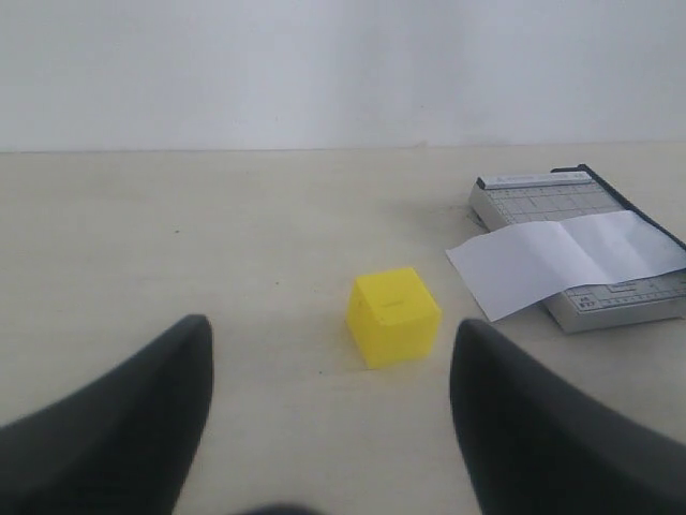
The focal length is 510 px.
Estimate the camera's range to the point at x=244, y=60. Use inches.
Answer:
approx. 25.0 inches
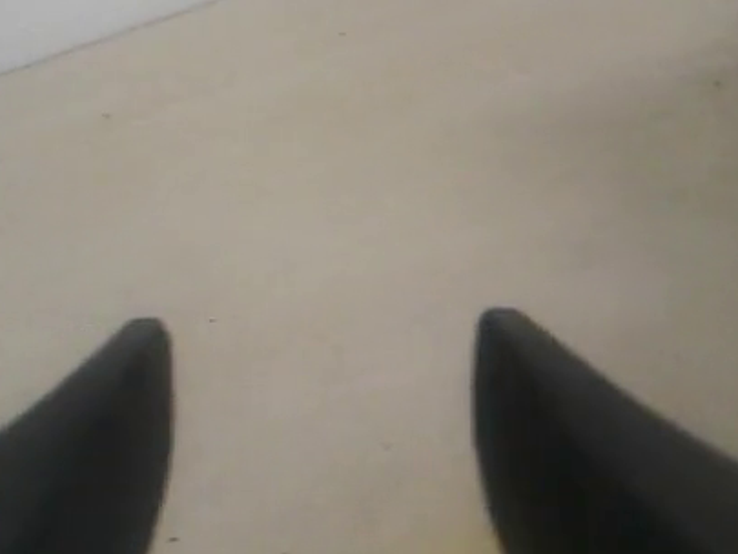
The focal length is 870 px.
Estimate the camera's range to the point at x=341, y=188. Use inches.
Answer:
approx. 14.4 inches
